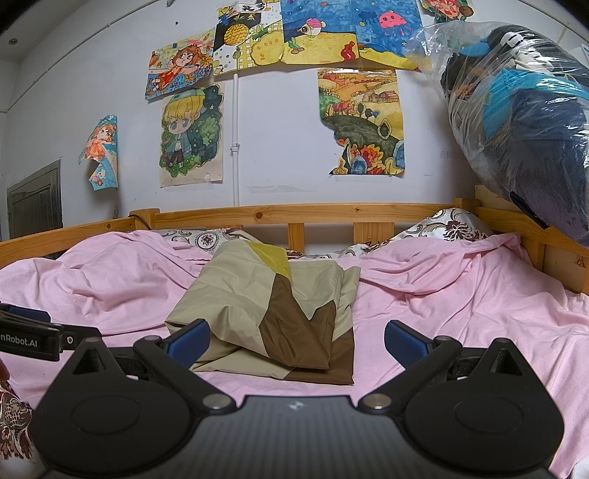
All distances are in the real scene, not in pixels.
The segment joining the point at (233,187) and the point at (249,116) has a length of 10 inches.
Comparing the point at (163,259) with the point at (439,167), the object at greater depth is the point at (439,167).
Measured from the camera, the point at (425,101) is 28 inches away.
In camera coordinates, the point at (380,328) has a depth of 17 inches.
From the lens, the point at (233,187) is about 34 inches away.
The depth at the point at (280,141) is 32 inches.
